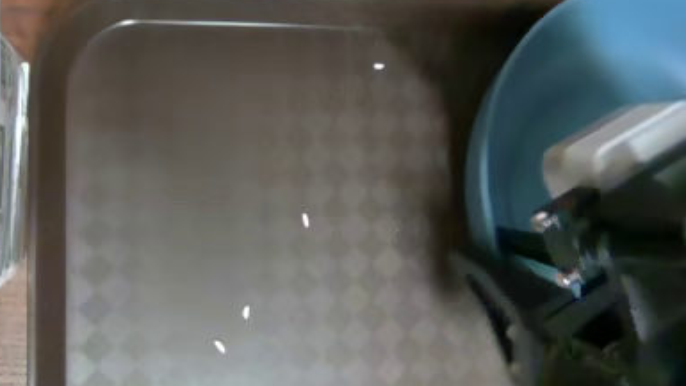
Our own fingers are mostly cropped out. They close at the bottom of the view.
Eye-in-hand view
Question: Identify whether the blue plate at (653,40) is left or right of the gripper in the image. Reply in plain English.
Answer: With the gripper as reference, the blue plate at (653,40) sits to the right.

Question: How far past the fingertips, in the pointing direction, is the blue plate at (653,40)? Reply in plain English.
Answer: The forward offset of the blue plate at (653,40) from the gripper's fingertips along the tool axis is 22.8 centimeters.

